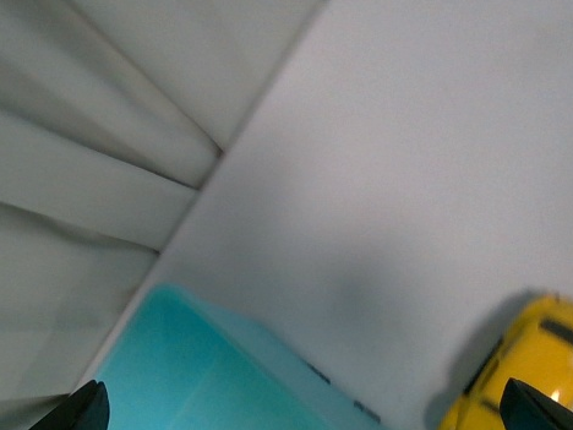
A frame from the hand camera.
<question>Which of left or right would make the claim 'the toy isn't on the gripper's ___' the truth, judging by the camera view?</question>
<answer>left</answer>
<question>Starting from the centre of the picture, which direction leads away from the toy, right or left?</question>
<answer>left</answer>
